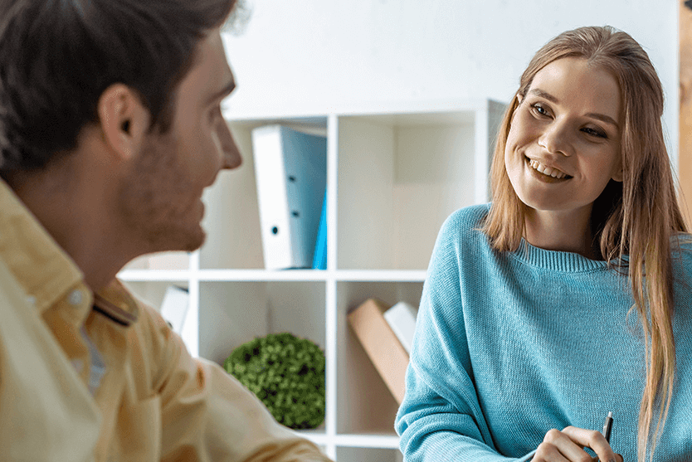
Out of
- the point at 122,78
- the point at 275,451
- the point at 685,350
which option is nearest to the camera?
the point at 122,78

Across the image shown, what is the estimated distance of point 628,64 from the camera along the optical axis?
1619 millimetres

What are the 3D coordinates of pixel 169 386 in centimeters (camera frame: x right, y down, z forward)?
(-18, 16, 107)

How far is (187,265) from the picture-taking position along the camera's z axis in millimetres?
3108

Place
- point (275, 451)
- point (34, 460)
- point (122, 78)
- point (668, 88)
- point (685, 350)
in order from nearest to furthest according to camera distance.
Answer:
point (34, 460) → point (122, 78) → point (275, 451) → point (685, 350) → point (668, 88)

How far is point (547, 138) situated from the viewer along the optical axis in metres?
1.59

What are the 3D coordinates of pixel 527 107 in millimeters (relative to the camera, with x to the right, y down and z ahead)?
(288, -196, 1661)

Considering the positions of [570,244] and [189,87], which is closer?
[189,87]

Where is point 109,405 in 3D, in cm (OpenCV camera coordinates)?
(-21, 15, 94)

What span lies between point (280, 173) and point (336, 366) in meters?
0.52

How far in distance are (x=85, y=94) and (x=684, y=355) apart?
3.42ft

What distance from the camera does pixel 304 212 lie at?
9.12 feet

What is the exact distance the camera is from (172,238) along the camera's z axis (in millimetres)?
951

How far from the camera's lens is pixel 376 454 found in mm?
2843

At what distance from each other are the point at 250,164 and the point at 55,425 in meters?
2.19

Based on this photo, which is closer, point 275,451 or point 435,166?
point 275,451

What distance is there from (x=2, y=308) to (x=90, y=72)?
216 millimetres

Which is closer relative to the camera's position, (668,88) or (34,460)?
(34,460)

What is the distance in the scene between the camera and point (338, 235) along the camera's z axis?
2.70 meters

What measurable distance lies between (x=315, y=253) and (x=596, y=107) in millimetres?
1287

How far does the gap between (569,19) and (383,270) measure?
2.71ft

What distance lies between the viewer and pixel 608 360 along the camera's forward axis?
1588mm

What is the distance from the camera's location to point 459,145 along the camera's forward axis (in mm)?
2868
